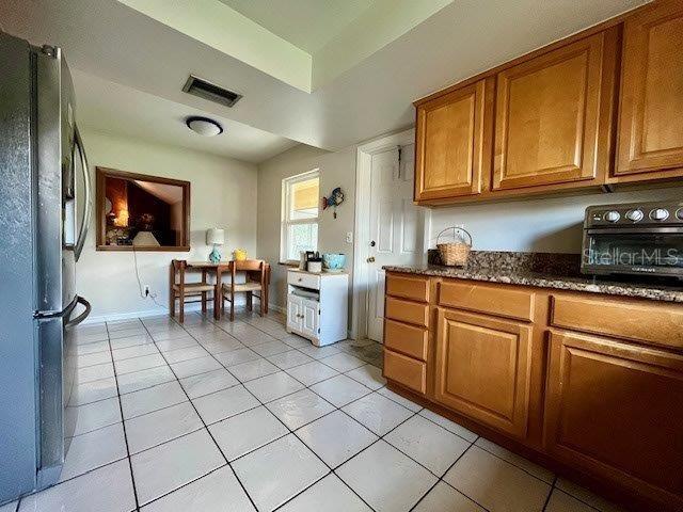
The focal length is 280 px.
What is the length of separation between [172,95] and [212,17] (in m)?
0.78

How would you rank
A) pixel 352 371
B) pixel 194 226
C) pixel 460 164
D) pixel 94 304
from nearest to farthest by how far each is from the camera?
1. pixel 460 164
2. pixel 352 371
3. pixel 94 304
4. pixel 194 226

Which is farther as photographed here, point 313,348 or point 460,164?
point 313,348

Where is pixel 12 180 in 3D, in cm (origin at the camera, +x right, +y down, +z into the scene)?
(-120, -27, 101)

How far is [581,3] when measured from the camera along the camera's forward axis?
1.22 metres

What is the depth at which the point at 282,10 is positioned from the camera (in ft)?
5.28

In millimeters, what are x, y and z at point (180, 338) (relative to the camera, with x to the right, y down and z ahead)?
(-1694, 872, 2926)

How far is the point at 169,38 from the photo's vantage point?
4.87ft

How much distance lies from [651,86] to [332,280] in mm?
2414

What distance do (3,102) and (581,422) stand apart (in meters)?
2.55

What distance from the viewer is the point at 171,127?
3262 mm

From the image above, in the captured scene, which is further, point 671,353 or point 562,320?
point 562,320

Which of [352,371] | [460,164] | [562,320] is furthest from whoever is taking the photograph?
[352,371]

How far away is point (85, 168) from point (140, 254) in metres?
2.85

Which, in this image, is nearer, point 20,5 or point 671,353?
point 671,353

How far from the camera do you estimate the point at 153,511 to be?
1.04m

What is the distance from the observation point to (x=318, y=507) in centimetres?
108

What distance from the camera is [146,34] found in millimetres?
1455

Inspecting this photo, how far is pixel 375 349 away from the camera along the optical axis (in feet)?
9.14

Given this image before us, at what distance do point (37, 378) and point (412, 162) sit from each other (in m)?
2.74

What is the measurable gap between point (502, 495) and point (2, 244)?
7.16ft

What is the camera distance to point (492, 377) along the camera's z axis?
4.71 feet

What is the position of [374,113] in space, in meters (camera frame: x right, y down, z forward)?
(0.27, -1.19, 2.32)
